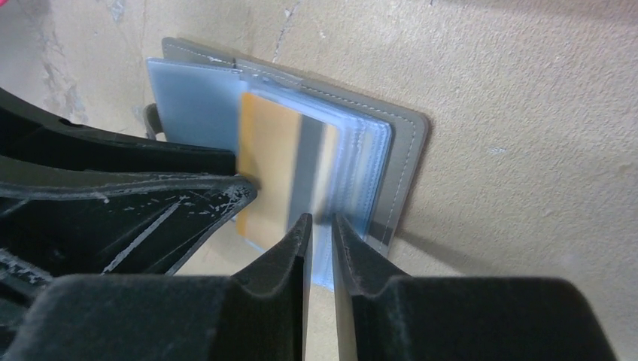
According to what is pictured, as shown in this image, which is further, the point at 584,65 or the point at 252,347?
the point at 584,65

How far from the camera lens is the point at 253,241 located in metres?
0.194

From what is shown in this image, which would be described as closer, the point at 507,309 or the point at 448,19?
the point at 507,309

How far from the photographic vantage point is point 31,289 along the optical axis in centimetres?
11.6

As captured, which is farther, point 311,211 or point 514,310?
point 311,211

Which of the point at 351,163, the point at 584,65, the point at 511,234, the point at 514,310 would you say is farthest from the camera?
the point at 351,163

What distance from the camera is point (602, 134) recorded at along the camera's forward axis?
0.309 feet

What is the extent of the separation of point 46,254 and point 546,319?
0.505 feet

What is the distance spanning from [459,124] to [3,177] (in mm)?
152

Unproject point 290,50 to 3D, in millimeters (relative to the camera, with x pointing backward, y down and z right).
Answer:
(-146, -61, -15)

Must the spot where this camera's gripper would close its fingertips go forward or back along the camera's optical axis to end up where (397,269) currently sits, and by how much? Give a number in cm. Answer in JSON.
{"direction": "back", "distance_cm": 6.5}

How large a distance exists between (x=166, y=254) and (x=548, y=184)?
15.7 cm

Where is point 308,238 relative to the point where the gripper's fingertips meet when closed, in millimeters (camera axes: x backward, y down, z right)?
(35, 3, -4)

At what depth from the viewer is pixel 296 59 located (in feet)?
0.478

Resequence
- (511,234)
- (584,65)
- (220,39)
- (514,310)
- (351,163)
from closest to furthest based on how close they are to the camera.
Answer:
(514,310) < (584,65) < (511,234) < (351,163) < (220,39)

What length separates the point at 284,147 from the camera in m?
0.154

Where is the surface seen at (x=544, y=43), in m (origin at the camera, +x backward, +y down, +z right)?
(-0.094, -0.042, 0.064)

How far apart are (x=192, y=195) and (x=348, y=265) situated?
90mm

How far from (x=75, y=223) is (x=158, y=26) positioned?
0.129 metres

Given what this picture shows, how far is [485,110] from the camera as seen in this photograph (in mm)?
110

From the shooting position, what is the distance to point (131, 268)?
0.468 ft

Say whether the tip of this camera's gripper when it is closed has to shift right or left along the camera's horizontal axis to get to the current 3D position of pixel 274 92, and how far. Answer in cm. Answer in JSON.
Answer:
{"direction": "left", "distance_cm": 2.2}

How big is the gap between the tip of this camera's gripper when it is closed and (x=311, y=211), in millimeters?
12

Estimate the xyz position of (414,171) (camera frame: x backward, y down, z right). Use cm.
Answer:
(-13.2, -0.6, 3.6)

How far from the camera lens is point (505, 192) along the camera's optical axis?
0.115 metres

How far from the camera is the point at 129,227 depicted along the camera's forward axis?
136 millimetres

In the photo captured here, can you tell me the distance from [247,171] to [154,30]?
10.9 cm
